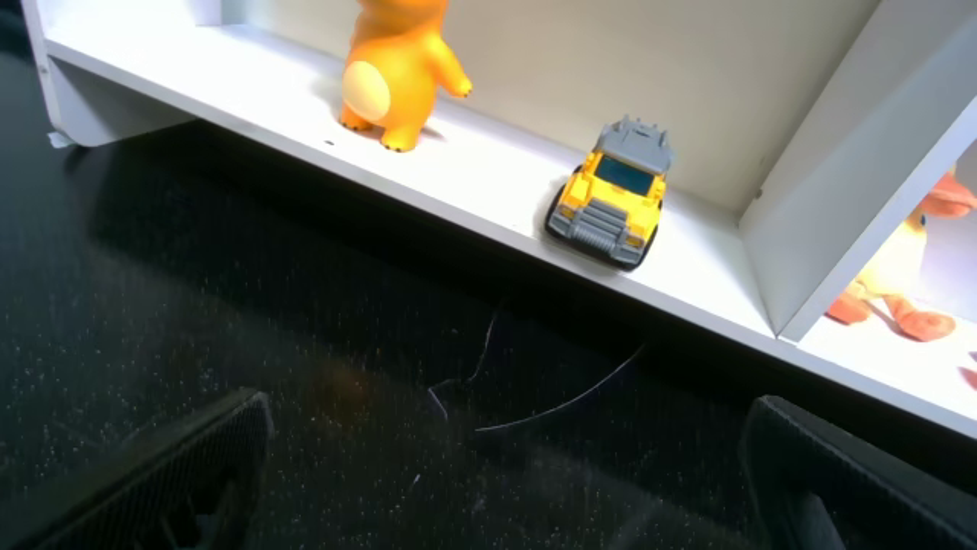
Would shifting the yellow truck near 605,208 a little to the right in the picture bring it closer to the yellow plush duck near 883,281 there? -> yes
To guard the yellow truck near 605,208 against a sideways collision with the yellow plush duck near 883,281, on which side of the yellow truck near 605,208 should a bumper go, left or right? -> right
